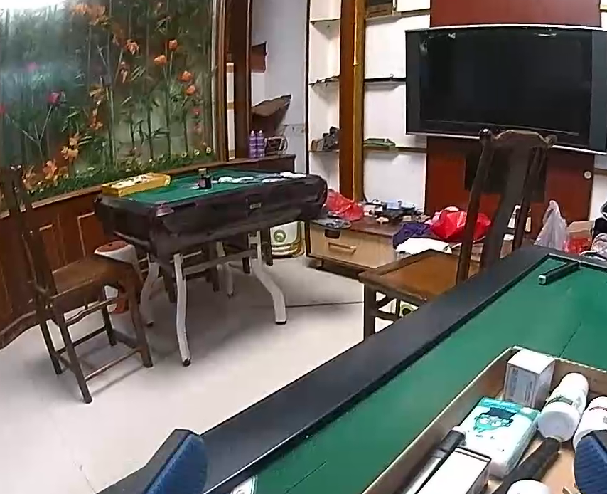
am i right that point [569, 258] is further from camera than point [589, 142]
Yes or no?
no
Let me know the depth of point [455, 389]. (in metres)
0.38 metres
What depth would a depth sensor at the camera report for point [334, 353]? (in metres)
1.87 metres
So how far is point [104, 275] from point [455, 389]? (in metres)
1.67 metres
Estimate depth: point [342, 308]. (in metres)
2.33 metres
